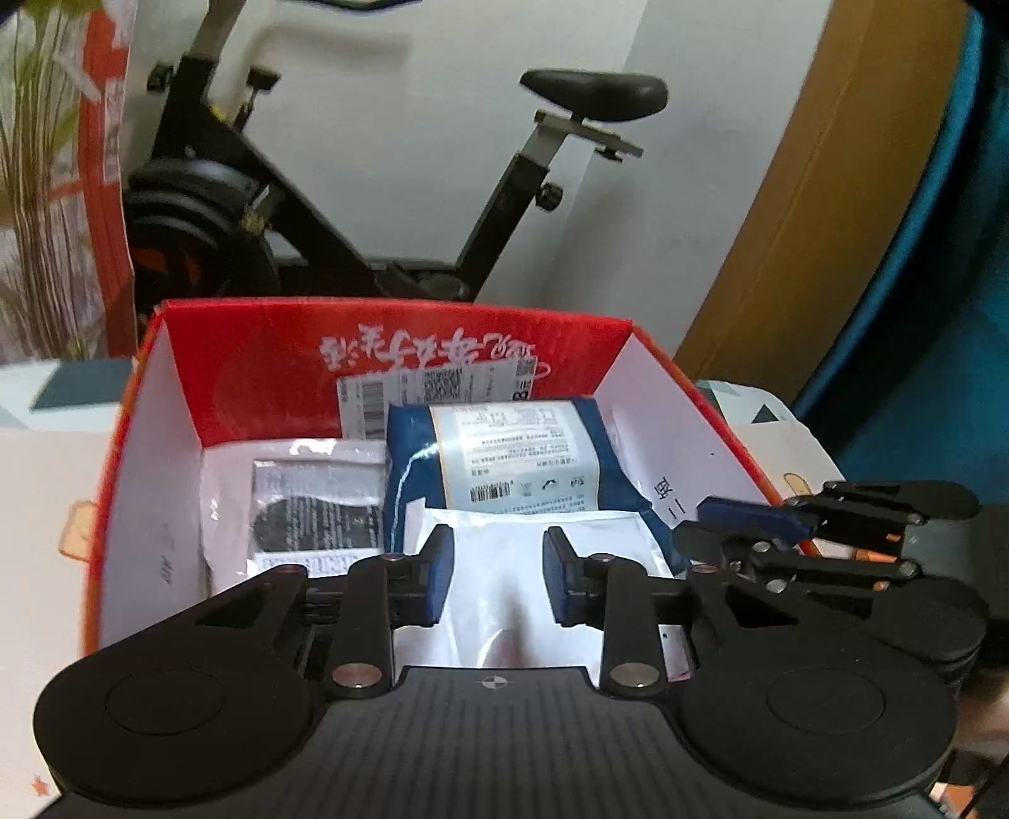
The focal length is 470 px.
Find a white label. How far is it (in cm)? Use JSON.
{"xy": [523, 458], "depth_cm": 26.0}
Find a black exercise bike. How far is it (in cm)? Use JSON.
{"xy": [201, 206], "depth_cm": 57.4}
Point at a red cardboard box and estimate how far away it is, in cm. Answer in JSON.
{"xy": [226, 371], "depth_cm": 22.8}
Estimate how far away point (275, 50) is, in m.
0.635
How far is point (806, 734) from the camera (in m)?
0.038
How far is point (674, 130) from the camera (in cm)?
70.0
